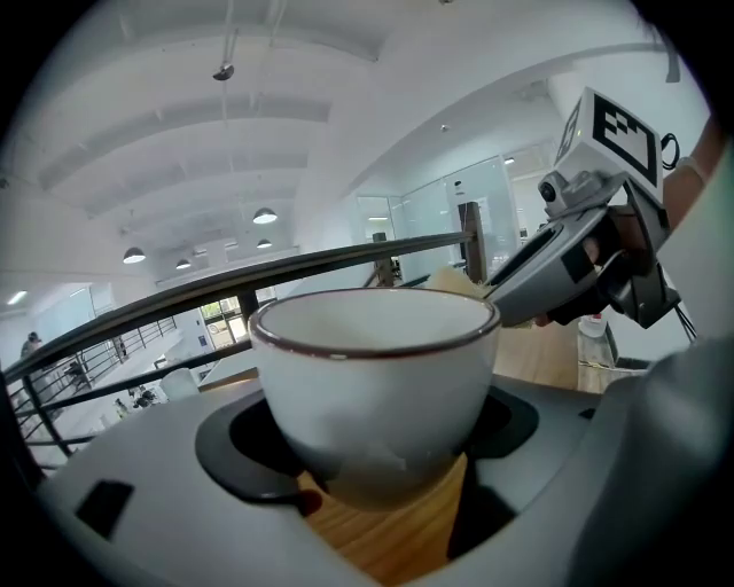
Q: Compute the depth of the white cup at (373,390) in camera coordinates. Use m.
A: Maybe 0.041m.
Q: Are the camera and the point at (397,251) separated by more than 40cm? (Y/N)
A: Y
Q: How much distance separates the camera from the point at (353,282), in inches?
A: That's 91.6in.
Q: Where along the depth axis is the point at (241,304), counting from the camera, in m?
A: Its depth is about 0.473m.
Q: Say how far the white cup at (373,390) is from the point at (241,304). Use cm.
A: The distance is about 59.0cm.
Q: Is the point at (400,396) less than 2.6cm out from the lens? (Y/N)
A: N
